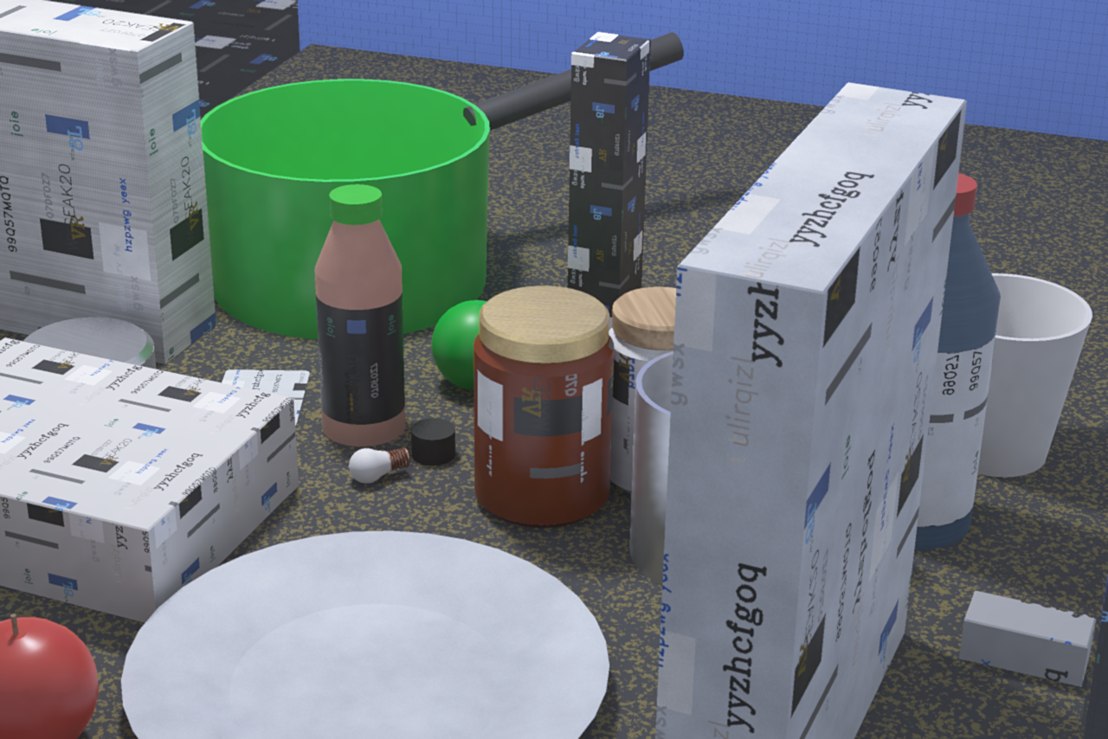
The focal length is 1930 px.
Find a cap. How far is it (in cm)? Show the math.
Pixel: (433, 441)
Endpoints: (433, 418), (433, 465)
Apparent size = 465 - 418 = 47 px
Physical size ≈ 2.9 cm
Distance from the camera = focal length * physical size / apparent size = 1930 * 2.9 / 47 = 119.1 cm
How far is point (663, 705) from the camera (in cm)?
78.9
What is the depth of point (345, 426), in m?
1.16
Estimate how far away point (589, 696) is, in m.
0.92
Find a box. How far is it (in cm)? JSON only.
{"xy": [130, 476], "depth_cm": 101.2}
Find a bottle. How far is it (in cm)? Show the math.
Pixel: (360, 324)
Endpoints: (355, 184), (364, 445)
Apparent size = sqrt((364 - 355)^2 + (445 - 184)^2) = 261 px
Physical size ≈ 15.9 cm
Distance from the camera = focal length * physical size / apparent size = 1930 * 15.9 / 261 = 117.6 cm
